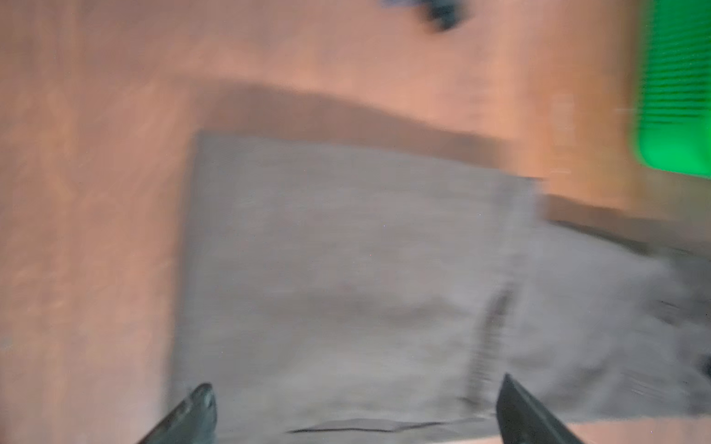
**Report the depth value at pixel (96, 286). Measure in mm. Digits only.**
223

**please estimate depth for pixel (120, 186)
Measure in mm. Digits only.**
223

**Measure pixel (246, 355) to pixel (255, 324), straight line. Measure in mm. Digits only.**
23

**Quick one: pixel (246, 355) or pixel (457, 21), which is farther out from the camera?**
pixel (457, 21)

**Would you say pixel (583, 323) is behind pixel (255, 324), depth-wise, from the camera's view? Reply YES or NO.**
YES

